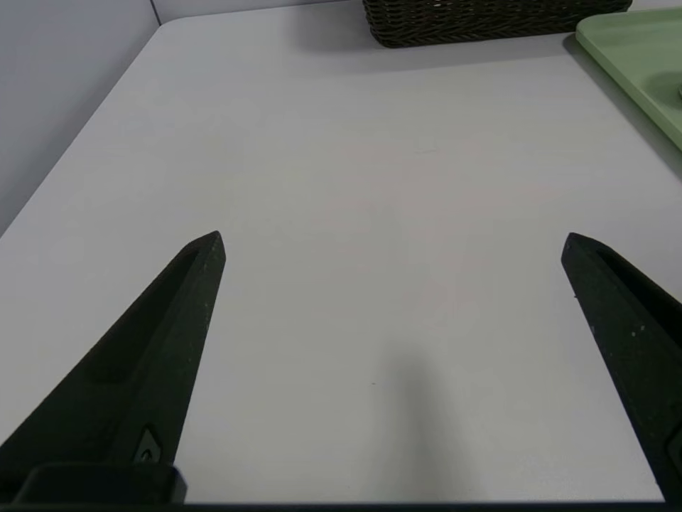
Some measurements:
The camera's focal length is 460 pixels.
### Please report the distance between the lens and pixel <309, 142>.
33.0 centimetres

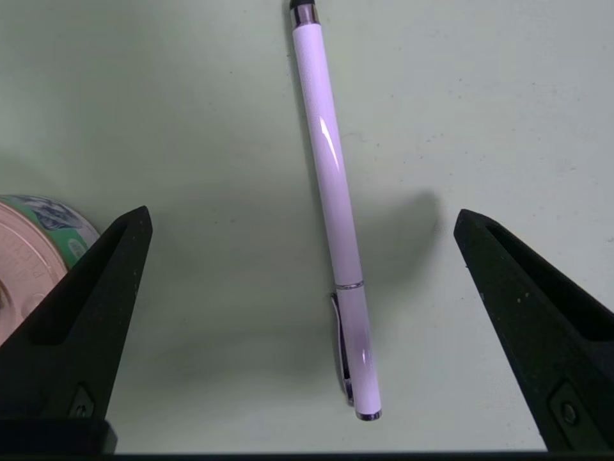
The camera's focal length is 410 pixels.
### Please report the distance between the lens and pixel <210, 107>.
13.3 centimetres

